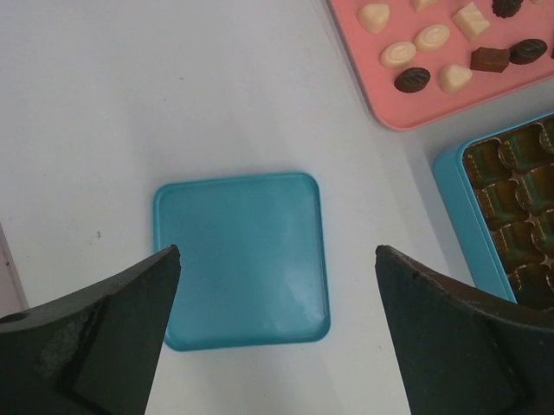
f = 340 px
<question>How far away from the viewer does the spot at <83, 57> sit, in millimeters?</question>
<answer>Roughly 386 millimeters.</answer>
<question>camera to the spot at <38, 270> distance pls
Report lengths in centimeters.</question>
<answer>The spot at <38, 270> sits about 38.0 centimeters away.</answer>
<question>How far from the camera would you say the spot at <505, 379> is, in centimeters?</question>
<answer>That's 6.4 centimeters.</answer>
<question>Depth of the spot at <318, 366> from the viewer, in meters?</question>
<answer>0.372 meters or so.</answer>
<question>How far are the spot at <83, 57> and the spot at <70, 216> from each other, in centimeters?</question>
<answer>About 18.4 centimeters apart.</answer>
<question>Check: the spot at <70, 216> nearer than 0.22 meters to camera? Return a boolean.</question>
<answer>false</answer>
